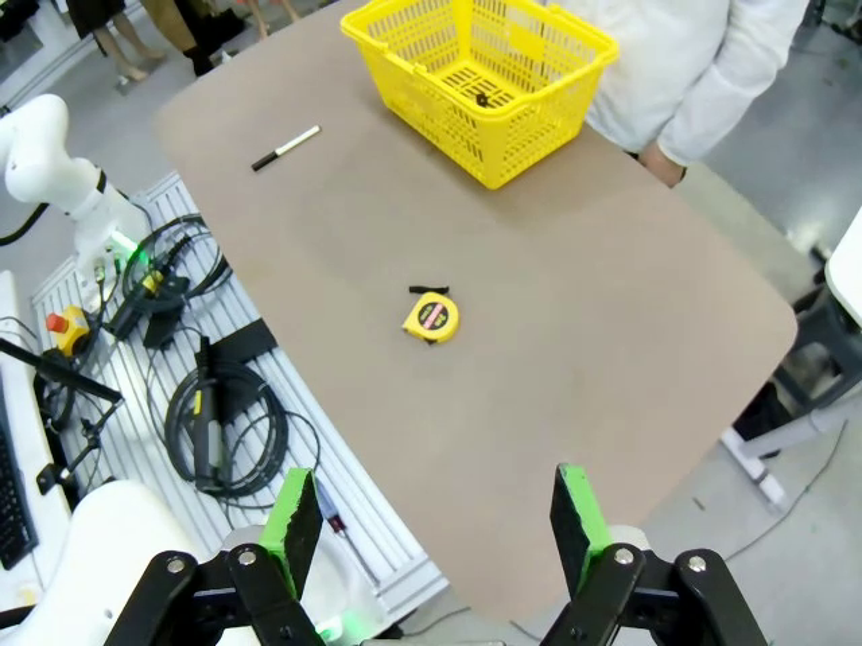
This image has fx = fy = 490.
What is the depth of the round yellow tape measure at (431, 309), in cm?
64.4
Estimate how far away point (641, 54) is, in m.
0.61
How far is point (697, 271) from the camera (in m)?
0.57
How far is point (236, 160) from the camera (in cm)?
87.6
